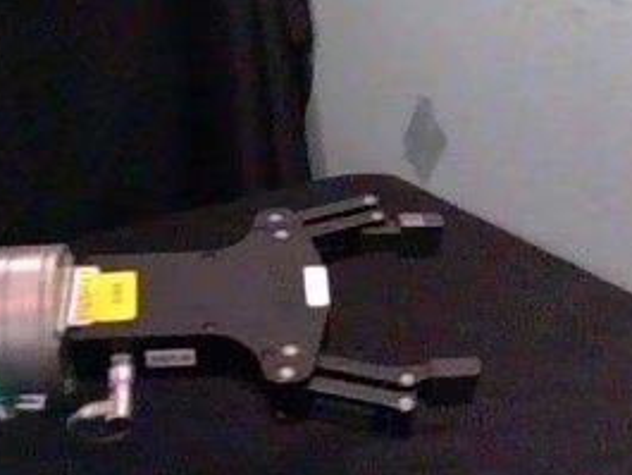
I need to know which of point (585, 461) and point (201, 101) is farther from the camera.
Options: point (585, 461) | point (201, 101)
Answer: point (201, 101)
Tell me which of point (98, 146) and point (113, 445) sits nearer to the lens.
Options: point (98, 146) | point (113, 445)
Answer: point (113, 445)
What distance separates point (44, 304) from the camera?
Options: 331 mm | 171 mm
Answer: 331 mm
Please tell me the depth of point (94, 471) as seen from the camera.
Options: 974 mm | 476 mm | 681 mm | 333 mm
Answer: 476 mm
Between point (94, 471) and point (585, 461), how far is it?
Options: 471 mm | 246 mm
Answer: 246 mm
Guess how far point (275, 101) is from the lens.
Options: 672 mm | 2047 mm | 974 mm | 1412 mm
Answer: 974 mm
How far is point (275, 101) located from point (201, 101)?
Options: 204 mm | 80 mm | 128 mm
Answer: 80 mm
